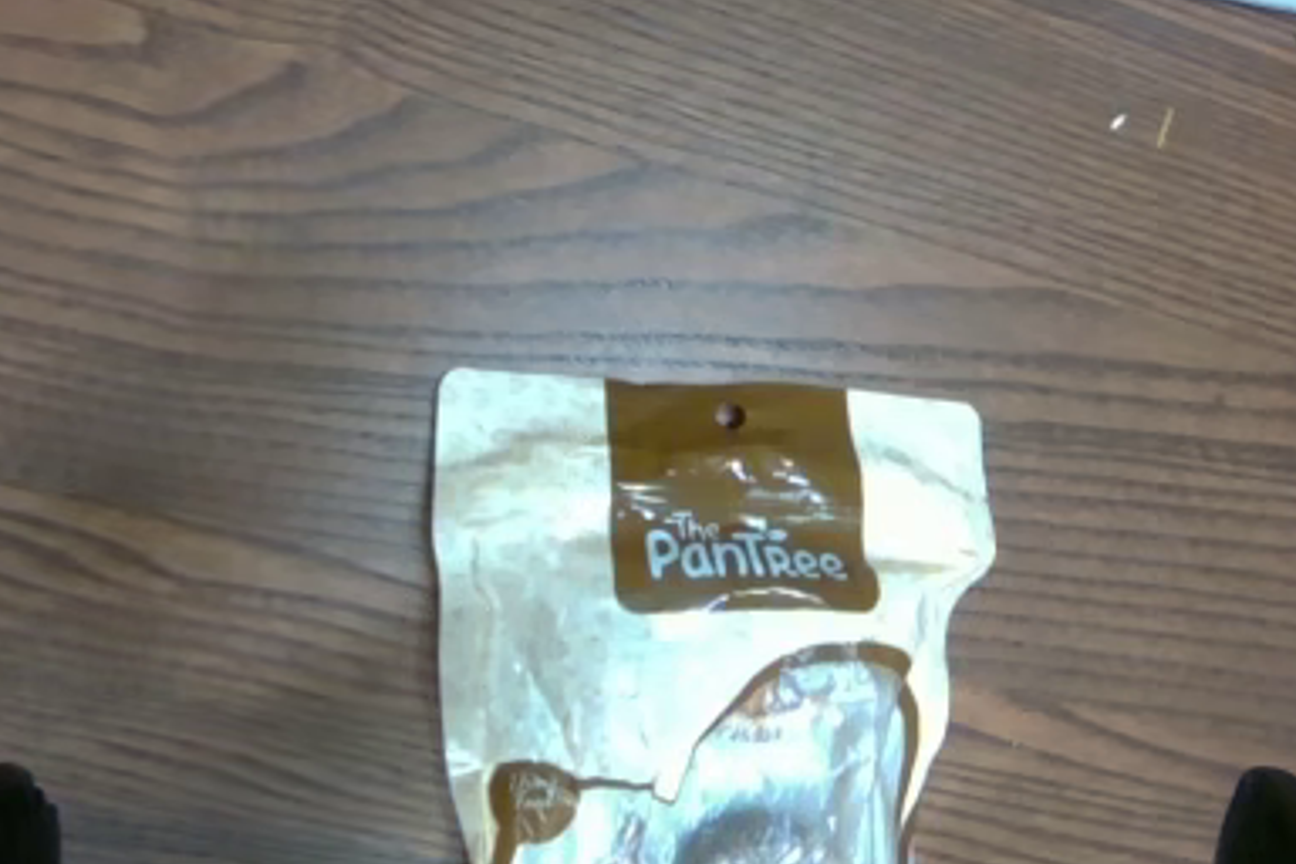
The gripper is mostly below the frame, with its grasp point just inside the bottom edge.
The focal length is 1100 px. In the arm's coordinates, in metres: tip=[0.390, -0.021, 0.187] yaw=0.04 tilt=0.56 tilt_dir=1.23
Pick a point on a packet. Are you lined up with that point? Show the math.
Packet: at (710, 541)
Going straight down, the gripper lands at: (447, 619)
Error right in the picture ≈ 0.066 m
Error up in the picture ≈ 0.020 m
Picture right, in the arm's axes = (cos(yaw), sin(yaw)) = (cos(0.04), sin(0.04)) = (0.999, 0.040)
Picture up, in the arm's axes = (-sin(yaw), cos(yaw)) = (-0.040, 0.999)
Move = error right * picture right + error up * picture up = 0.066 * (0.999, 0.040) + 0.020 * (-0.040, 0.999) = (0.065, 0.023) m
New position = tip + move = (0.390, -0.021) + (0.065, 0.023) = (0.455, 0.002) m
Length of the move = sqrt(0.065^2 + 0.023^2) = 0.069 m
Lined up (within 0.02 m)? 0.069 >= 0.02, so no
